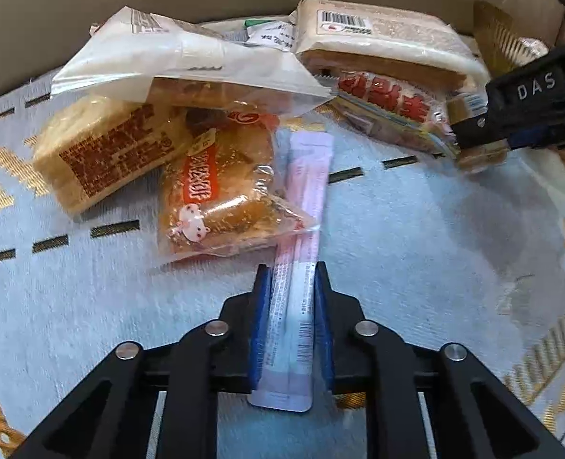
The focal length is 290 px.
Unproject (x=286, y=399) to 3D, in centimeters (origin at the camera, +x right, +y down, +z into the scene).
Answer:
(0.1, 6.7, 10.2)

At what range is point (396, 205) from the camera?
15.2cm

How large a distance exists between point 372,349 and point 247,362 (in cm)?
3.2

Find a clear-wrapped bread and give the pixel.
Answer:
(219,192)

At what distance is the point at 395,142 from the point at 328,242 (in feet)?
0.264

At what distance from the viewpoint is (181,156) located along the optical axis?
5.07 inches

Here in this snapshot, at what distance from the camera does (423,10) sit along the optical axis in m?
0.228

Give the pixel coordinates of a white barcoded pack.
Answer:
(380, 36)

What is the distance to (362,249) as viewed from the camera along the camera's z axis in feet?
0.462

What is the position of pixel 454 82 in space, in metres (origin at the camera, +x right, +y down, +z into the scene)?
(0.111, -0.093, 0.147)

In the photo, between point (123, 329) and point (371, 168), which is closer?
point (123, 329)

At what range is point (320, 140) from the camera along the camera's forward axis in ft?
0.522

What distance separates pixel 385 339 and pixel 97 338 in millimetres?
121

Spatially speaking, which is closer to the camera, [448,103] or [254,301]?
[254,301]

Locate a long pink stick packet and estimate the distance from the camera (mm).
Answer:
[300, 240], 129 mm

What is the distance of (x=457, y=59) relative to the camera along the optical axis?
0.138 m

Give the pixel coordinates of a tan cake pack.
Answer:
(100, 150)

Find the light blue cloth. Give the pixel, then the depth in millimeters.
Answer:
[432,240], 144 millimeters

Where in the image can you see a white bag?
(176, 59)

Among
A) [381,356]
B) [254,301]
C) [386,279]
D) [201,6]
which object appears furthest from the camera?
[201,6]

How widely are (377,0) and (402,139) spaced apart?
0.184 metres

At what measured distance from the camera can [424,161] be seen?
0.547 ft

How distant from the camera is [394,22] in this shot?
0.510 feet
